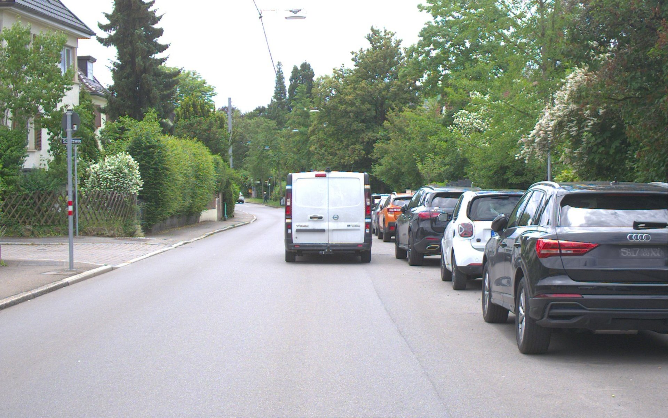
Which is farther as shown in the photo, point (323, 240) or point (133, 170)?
point (133, 170)

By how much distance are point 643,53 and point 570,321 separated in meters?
8.62

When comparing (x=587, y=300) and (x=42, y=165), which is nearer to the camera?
(x=587, y=300)

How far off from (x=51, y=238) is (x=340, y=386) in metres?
25.7

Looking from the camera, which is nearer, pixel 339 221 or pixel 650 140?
pixel 650 140

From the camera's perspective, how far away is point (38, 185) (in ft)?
116

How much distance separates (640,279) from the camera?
400 inches

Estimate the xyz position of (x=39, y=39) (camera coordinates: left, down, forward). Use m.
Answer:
(8.76, -4.91, 35.70)

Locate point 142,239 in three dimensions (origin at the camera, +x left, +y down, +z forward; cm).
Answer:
(545, 99, 3437)

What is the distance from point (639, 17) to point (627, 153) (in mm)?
5393

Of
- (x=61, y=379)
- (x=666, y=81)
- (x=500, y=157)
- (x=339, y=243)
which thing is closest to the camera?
(x=61, y=379)

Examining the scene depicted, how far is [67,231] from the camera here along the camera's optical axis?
35.4 metres

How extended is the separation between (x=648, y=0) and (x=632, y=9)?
0.24 metres

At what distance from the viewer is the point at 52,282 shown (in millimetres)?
18789

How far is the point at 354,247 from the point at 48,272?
640cm

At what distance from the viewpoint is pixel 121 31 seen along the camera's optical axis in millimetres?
57610

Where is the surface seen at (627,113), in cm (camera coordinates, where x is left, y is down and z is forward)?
(-531, -163, 2144)

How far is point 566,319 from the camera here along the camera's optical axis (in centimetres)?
1033

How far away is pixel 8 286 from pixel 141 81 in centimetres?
3930

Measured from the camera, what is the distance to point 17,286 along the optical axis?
1778 cm

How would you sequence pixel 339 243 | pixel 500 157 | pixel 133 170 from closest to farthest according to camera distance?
1. pixel 339 243
2. pixel 500 157
3. pixel 133 170

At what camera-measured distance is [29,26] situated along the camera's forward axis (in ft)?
117

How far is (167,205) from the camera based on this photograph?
1668 inches
